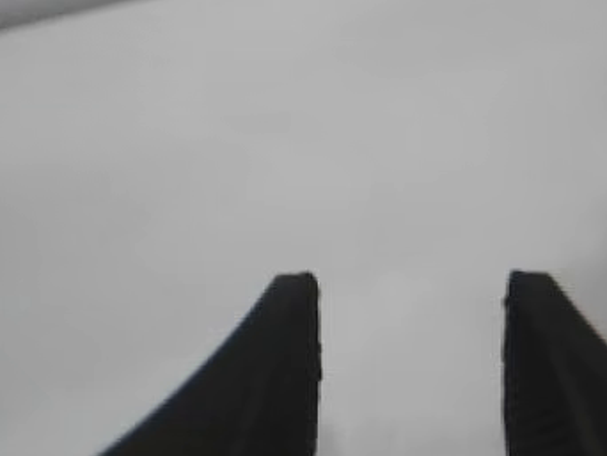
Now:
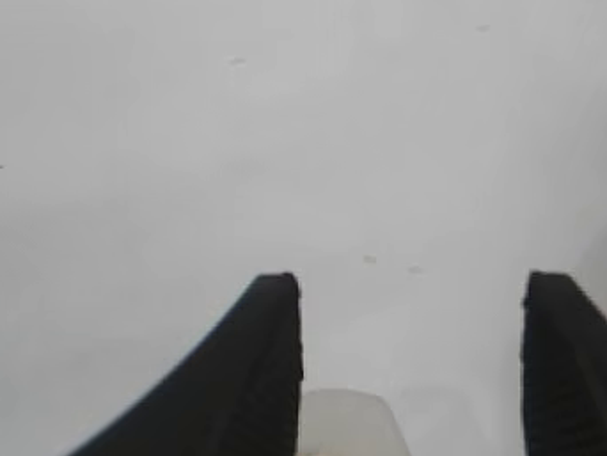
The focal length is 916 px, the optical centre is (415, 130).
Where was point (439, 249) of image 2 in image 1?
[479, 364]
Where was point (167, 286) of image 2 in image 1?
hidden
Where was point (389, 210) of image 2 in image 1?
[420, 320]
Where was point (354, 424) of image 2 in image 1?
out of view
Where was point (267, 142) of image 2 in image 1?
[277, 248]
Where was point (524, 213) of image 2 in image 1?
hidden
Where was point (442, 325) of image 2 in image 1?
out of view
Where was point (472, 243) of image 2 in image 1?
hidden
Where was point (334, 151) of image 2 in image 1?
[353, 253]
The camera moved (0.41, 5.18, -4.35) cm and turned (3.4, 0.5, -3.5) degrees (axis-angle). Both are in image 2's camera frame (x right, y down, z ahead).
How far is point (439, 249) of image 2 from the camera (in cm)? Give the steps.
Match in image 1: (479, 364)
Lens distortion: small
With the camera's turn undone = (479, 364) rotated by (-3.4, -0.5, 3.5) degrees = (456, 426)
Disparity in y = 426 - 249 = 177 px
Pixels from centre = 426 - 130 = 296 px
Depth = (focal length × move down - pixels from centre × move ahead) / disparity = (916 × 5.18 - 296 × (-4.35)) / 177 = (4744.88 - (-1287.6)) / 177 = 6032.48 / 177 = 34.1 cm
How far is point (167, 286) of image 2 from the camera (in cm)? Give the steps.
Match in image 1: hidden, so can't triangulate
Estimated depth ≈ 32.2 cm
